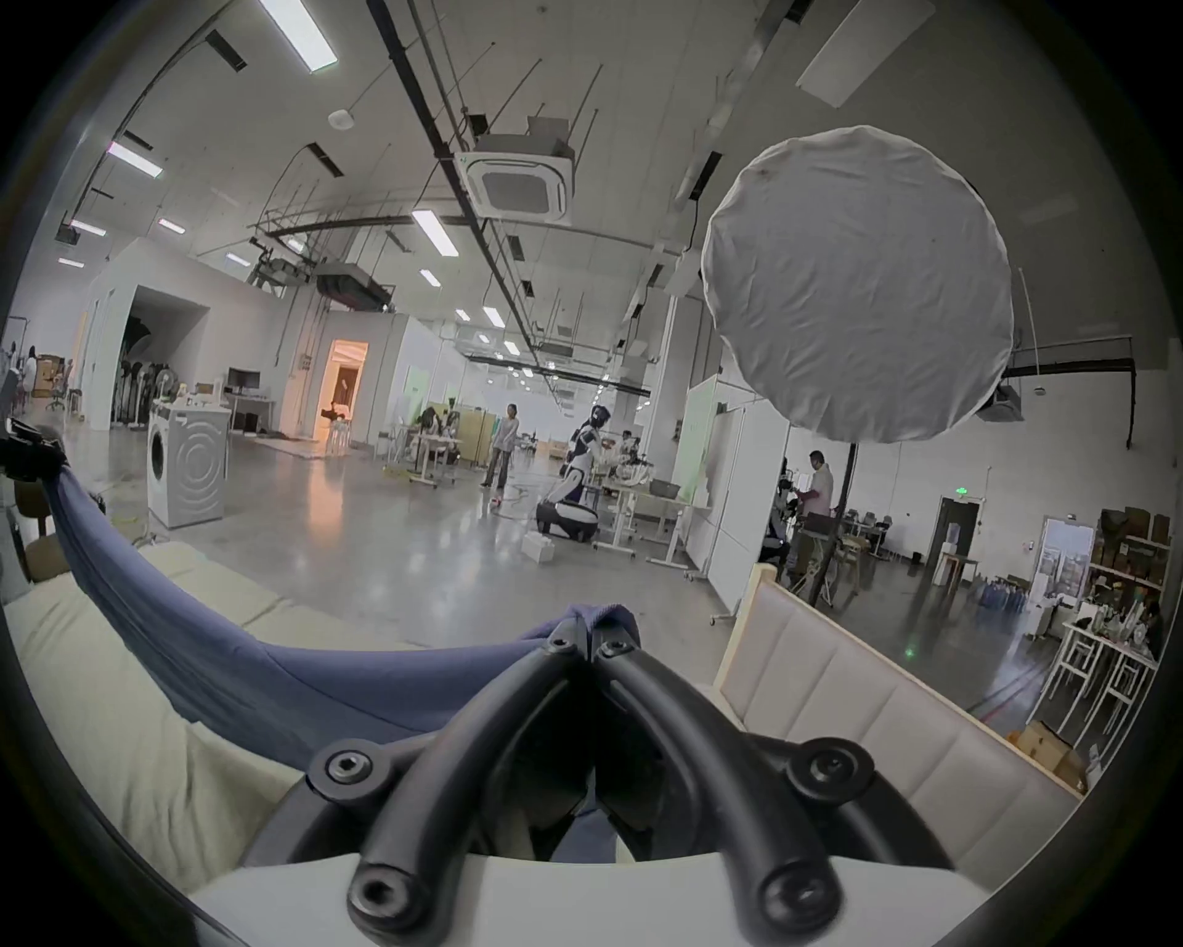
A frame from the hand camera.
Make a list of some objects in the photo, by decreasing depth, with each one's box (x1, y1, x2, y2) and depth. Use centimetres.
1. white stool: [326, 419, 351, 456]; 531.0 cm
2. ceiling air conditioner: [314, 262, 391, 311]; 475.5 cm
3. white humanoid robot: [535, 405, 611, 541]; 380.7 cm
4. computer monitor: [802, 512, 834, 535]; 310.6 cm

